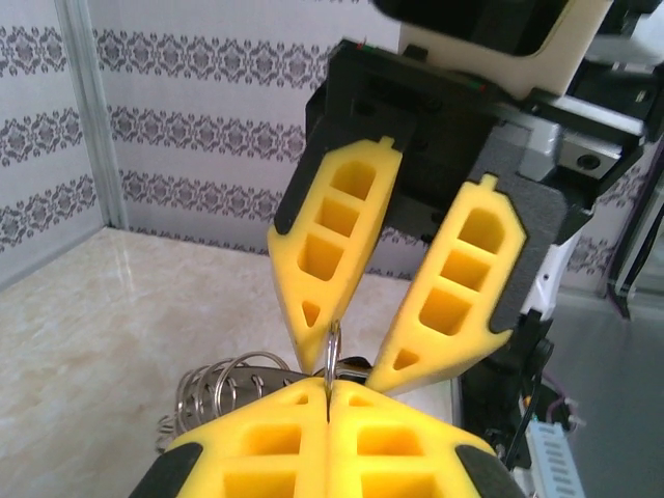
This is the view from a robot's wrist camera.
Calculate the distance from the surface at (315,472) to the surface at (257,162). Give it in inches. Reply in plain English.
=> Close to 30 inches.
Is the surface at (502,218) or is the surface at (315,472) the farther one from the camera? Reply in plain English.
=> The surface at (502,218) lies farther out.
what is distance between the surface at (164,288) and the surface at (613,131)
Give it in inches. Reply in plain English.
=> Estimated: 27 inches.
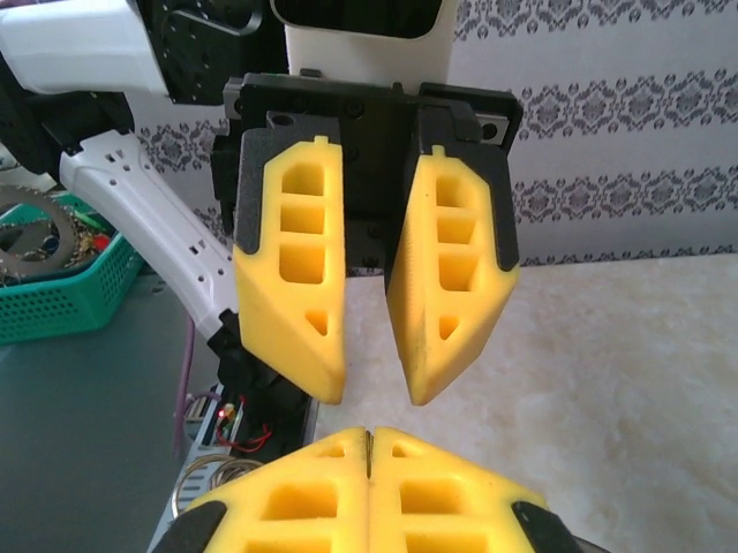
Calculate the distance from the surface at (430,62) to the surface at (564,168). Give it in inches. Reply in plain English.
=> Close to 23 inches.
Is the surface at (390,47) or is the surface at (564,168) the farther one from the camera? Reply in plain English.
=> The surface at (564,168) lies farther out.
what is distance between the surface at (663,324) and the surface at (390,47)
Give it in inches. Reply in plain English.
=> Estimated: 22 inches.
